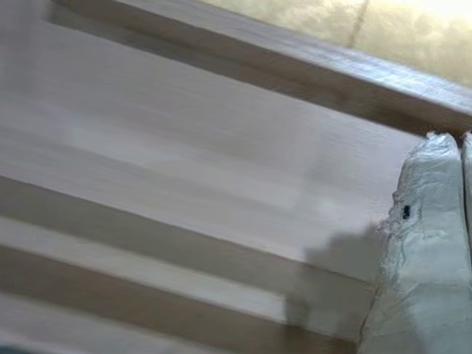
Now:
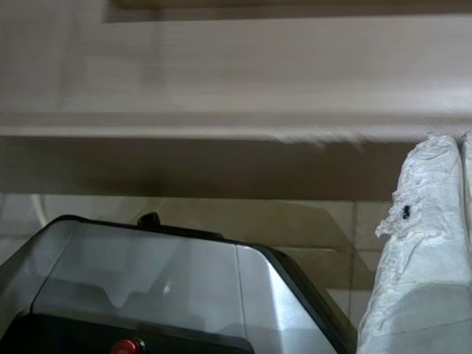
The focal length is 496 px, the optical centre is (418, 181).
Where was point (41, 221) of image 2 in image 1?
out of view
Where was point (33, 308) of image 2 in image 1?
out of view
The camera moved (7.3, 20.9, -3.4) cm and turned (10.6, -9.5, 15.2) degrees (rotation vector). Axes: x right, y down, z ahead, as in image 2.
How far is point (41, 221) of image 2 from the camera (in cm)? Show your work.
Same point in image 1: out of view, so can't triangulate
Depth ≈ 78.7 cm
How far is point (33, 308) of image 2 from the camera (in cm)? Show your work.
Same point in image 1: out of view, so can't triangulate
Depth ≈ 49.3 cm
